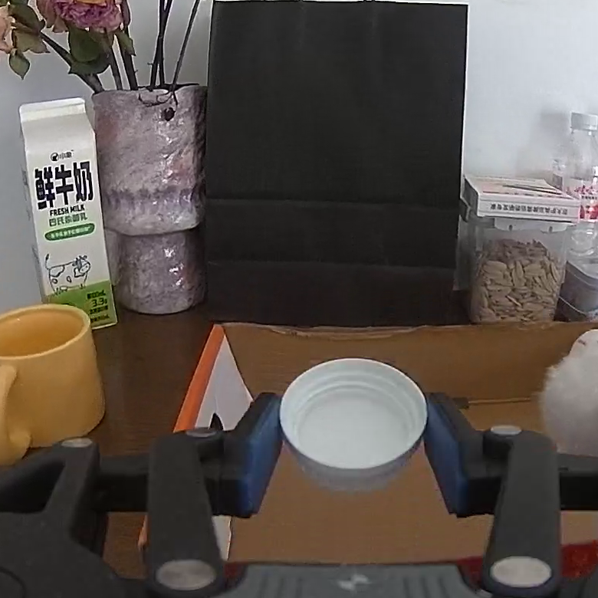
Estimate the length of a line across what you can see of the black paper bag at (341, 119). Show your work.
Actual span ≈ 24.5 cm
Opposite edges: (207, 117), (462, 122)
Span in pixels = sqrt((462 - 207)^2 + (122 - 117)^2) = 255 px
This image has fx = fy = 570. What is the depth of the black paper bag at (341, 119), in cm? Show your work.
Depth = focal length * actual span / span in pixels = 570 * 24.5 / 255 = 54.8 cm
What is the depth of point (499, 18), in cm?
60.2
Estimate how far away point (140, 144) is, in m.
0.52
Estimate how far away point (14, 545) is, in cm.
5.7
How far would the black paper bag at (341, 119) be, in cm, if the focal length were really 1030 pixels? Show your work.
Depth = focal length * actual span / span in pixels = 1030 * 24.5 / 255 = 99.0 cm
